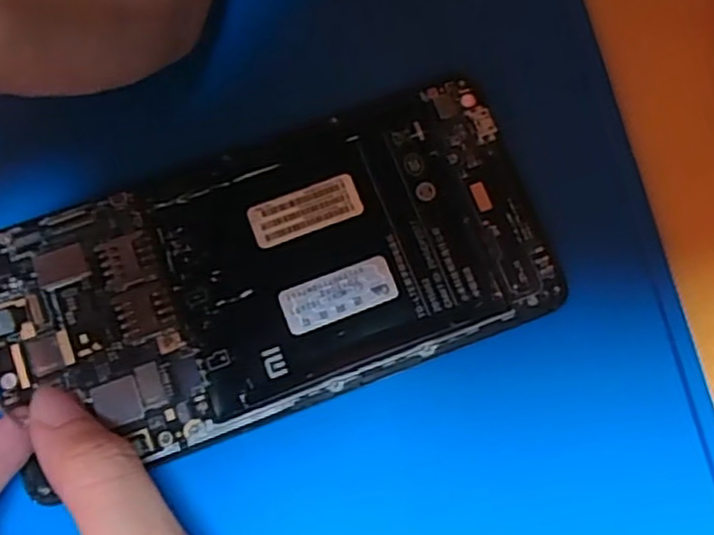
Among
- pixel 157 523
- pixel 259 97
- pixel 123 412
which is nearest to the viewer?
pixel 157 523

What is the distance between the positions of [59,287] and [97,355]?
21 mm

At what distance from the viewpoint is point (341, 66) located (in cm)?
21.4

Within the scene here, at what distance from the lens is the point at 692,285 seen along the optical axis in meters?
0.195

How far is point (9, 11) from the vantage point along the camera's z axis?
13.3 cm

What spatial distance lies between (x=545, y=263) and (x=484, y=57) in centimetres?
6.6

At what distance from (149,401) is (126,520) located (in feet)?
0.131

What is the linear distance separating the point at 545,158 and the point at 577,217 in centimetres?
2.0

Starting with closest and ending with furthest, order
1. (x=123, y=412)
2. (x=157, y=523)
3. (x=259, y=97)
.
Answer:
(x=157, y=523)
(x=123, y=412)
(x=259, y=97)

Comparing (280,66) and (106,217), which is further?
(280,66)

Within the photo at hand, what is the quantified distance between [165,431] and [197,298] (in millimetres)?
35

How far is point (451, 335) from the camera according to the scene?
0.613 ft

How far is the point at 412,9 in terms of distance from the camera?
221 mm

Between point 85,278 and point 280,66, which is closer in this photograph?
point 85,278

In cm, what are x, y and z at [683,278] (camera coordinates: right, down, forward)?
(9.1, 0.3, 19.6)

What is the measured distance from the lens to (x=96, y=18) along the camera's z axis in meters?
0.148

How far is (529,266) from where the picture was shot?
191mm

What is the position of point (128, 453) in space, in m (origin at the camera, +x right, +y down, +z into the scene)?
(-0.050, 0.041, 0.155)

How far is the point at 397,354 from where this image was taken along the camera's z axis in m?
0.186

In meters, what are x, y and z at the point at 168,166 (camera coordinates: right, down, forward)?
(-0.053, -0.028, 0.201)

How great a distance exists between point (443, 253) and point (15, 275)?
0.114 meters

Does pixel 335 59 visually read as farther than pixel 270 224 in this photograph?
Yes

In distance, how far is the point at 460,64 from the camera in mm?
213
